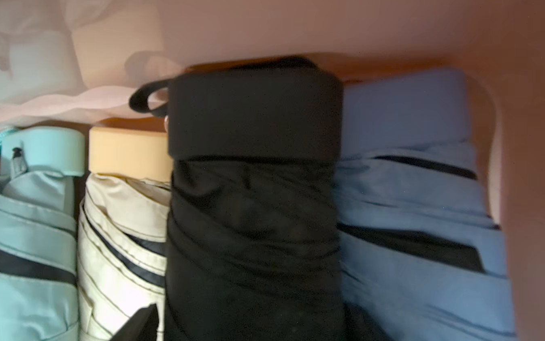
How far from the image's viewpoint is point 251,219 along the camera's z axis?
77 millimetres

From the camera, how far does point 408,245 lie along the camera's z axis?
0.288ft

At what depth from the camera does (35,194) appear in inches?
4.73

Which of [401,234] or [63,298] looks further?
[63,298]

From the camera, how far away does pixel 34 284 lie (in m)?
0.121

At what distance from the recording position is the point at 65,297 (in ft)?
0.414

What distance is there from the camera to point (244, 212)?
0.077 meters

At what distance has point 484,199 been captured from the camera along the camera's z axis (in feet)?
0.292

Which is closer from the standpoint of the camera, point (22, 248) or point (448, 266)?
point (448, 266)

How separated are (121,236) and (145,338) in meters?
0.047

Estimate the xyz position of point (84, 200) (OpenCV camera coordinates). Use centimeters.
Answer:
(-9.0, 1.3, 12.4)

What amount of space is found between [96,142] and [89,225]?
36mm

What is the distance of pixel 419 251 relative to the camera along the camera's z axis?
0.087m

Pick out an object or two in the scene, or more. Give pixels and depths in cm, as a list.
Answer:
- black umbrella (254,222): 7.7 cm

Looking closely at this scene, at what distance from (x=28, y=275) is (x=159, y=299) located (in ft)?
0.224

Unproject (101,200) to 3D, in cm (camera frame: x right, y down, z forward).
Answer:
(-7.6, 1.2, 11.5)

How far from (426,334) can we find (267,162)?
6.6 centimetres
